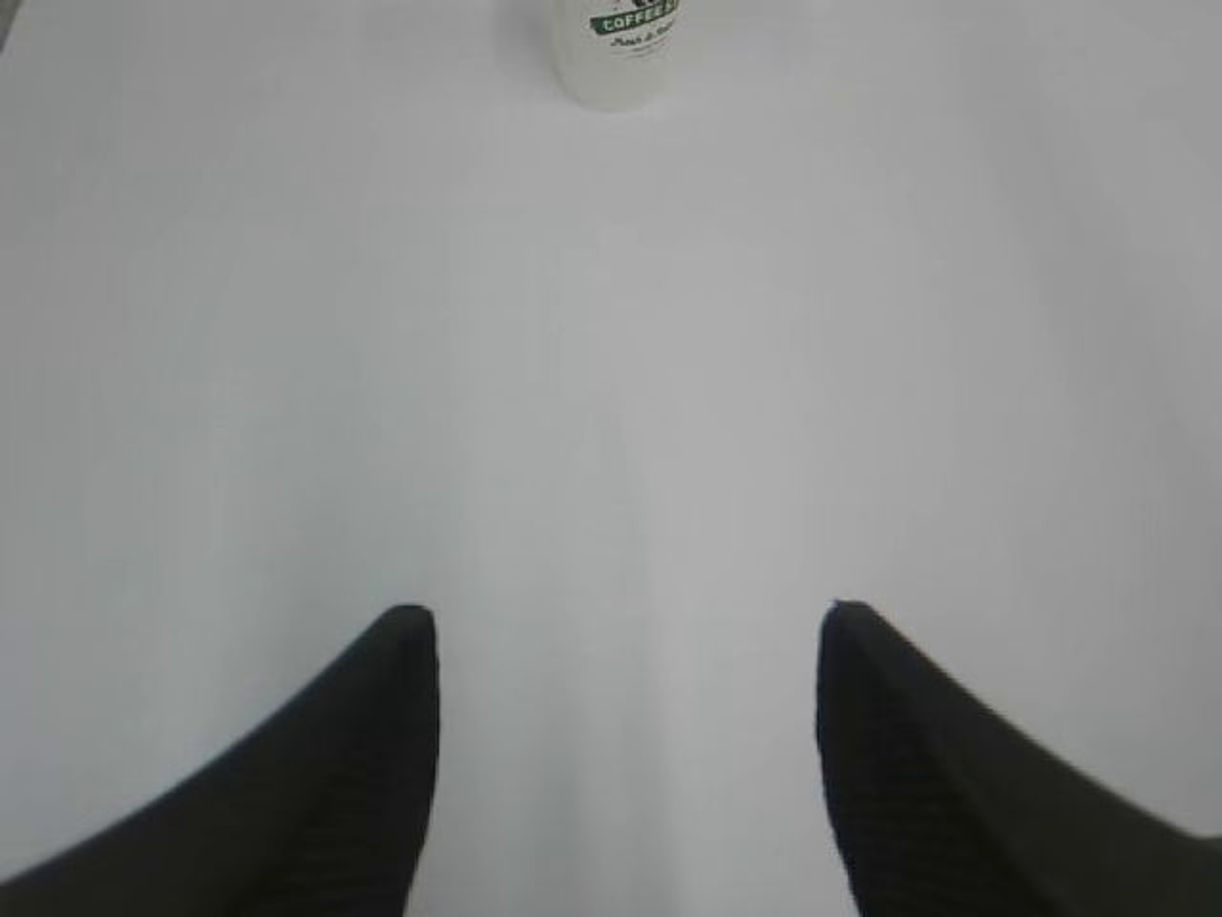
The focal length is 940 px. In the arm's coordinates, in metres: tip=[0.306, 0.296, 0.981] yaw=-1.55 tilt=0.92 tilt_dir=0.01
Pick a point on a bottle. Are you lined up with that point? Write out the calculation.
Bottle: at (613, 42)
Where the gripper would land, going straight down: (604, 881)
Error right in the image ≈ -0.001 m
Error up in the image ≈ 0.364 m
Image right, in the arm's axes = (cos(yaw), sin(yaw)) = (cos(-1.55), sin(-1.55)) = (0.021, -1.000)
Image up, in the arm's axes = (-sin(yaw), cos(yaw)) = (1.000, 0.021)
Move = error right × image right + error up × image up = -0.001 × (0.021, -1.000) + 0.364 × (1.000, 0.021) = (0.364, 0.009) m
New position = tip + move = (0.306, 0.296) + (0.364, 0.009) = (0.670, 0.305) m
Distance to move = √(0.364² + 0.009²) = 0.364 m
Lined up (within 0.02 m)? 0.364 ≥ 0.02, so no
